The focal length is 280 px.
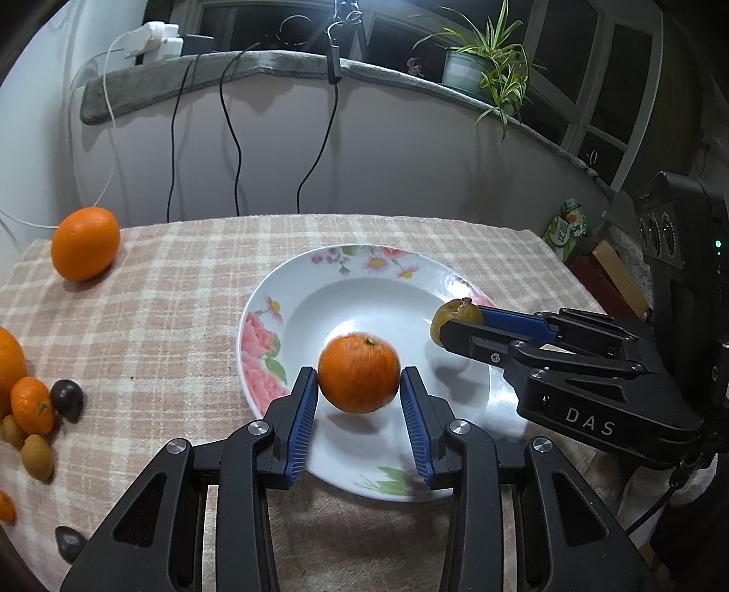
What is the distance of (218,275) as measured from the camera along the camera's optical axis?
0.205 m

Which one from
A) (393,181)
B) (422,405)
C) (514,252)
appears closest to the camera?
(422,405)

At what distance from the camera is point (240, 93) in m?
0.298

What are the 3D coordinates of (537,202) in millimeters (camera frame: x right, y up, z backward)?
(501, 282, -636)

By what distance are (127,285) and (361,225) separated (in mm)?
246

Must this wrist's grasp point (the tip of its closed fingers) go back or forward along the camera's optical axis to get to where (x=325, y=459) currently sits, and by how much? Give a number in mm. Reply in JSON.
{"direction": "back", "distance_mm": 27}

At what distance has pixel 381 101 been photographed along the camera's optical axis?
0.373 m

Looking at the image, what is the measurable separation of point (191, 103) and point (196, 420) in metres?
0.421

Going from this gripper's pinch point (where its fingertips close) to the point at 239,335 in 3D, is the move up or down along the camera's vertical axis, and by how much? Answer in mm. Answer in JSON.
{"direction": "up", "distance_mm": 18}

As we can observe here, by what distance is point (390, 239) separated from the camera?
0.976 ft

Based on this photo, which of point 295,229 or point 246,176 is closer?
point 295,229

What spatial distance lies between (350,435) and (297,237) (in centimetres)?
19.6

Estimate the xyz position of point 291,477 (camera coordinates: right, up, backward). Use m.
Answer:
(-0.019, -0.049, -0.066)

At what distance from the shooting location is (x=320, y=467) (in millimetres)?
98

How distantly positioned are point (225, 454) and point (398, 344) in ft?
0.467

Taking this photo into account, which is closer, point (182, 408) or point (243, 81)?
point (182, 408)

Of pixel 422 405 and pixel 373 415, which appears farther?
pixel 373 415

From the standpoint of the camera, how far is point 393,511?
112 millimetres

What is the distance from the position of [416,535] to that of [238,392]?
12.5 centimetres

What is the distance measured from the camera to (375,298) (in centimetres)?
20.8

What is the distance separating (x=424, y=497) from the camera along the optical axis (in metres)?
0.092

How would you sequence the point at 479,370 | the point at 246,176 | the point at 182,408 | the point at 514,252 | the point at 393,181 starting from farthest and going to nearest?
the point at 393,181 → the point at 246,176 → the point at 514,252 → the point at 479,370 → the point at 182,408

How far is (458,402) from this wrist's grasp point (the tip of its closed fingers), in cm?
7.4

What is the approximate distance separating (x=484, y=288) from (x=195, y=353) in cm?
26.6

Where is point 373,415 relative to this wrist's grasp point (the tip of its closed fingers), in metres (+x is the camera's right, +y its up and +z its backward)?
(0.008, -0.028, -0.017)

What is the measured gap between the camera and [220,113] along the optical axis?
12.23 inches

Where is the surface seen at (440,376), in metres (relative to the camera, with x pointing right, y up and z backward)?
(0.053, -0.048, -0.175)
